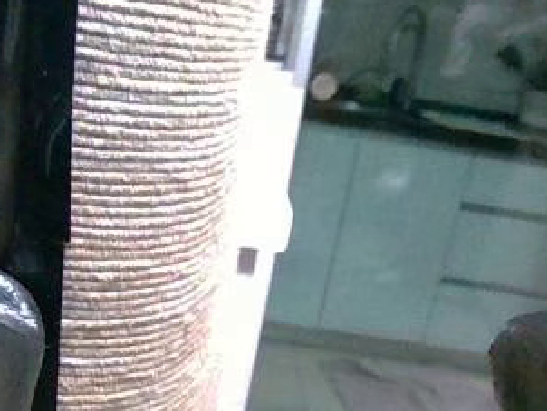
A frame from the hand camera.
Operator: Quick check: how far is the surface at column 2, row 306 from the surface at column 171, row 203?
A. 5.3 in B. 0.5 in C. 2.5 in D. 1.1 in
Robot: D
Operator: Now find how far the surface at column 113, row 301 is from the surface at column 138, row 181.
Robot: 0.7 in
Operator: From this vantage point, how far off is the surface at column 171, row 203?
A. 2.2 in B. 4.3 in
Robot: B
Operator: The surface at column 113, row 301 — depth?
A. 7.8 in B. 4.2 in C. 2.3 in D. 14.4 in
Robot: B
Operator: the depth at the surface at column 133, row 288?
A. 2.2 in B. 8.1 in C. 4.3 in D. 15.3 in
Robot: C
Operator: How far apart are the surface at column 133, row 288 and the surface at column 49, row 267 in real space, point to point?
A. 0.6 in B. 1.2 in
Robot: A
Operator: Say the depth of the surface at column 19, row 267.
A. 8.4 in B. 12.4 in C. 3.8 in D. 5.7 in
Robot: C
